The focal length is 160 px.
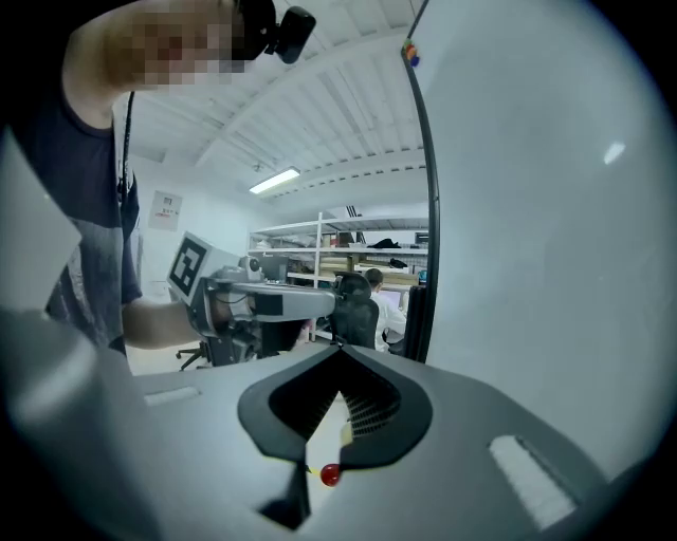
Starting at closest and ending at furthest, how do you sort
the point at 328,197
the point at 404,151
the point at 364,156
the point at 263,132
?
the point at 263,132 → the point at 404,151 → the point at 364,156 → the point at 328,197

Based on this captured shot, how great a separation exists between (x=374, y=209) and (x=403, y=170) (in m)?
2.54

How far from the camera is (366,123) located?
4.771 feet

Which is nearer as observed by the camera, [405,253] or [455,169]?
[455,169]

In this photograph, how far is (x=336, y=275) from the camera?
1052 mm

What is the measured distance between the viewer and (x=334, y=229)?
2615mm

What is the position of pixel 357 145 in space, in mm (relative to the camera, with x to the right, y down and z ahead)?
(240, -1662, 1853)

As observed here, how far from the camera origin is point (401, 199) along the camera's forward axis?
2547 millimetres

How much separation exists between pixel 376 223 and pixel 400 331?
4.877 feet

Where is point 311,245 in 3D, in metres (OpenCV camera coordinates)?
(-0.772, -0.621, 4.392)

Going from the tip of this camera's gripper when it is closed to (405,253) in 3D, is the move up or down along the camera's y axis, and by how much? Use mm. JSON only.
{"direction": "up", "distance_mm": 223}

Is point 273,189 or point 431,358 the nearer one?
point 431,358

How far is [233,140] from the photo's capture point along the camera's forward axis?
1598 mm

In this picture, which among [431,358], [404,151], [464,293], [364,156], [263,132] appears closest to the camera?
[464,293]

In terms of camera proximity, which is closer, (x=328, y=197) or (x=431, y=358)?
(x=431, y=358)

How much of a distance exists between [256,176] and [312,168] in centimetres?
112.9

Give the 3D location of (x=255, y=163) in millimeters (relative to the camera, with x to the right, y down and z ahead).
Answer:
(-1372, -1719, 2179)

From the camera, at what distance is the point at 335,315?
3.666 ft

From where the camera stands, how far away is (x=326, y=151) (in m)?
2.01

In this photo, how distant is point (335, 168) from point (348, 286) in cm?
218.0

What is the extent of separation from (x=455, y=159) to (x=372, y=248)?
5.789 feet

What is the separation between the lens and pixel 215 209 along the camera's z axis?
2.35m

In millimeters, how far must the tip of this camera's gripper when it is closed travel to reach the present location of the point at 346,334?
1046

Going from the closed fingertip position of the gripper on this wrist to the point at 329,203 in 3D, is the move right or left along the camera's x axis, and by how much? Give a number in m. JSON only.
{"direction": "left", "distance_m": 0.181}

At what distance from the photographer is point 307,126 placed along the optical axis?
153.2 cm

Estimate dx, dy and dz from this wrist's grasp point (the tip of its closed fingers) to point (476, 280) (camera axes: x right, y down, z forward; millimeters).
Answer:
(144, -40, 25)

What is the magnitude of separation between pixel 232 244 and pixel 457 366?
3.49 meters
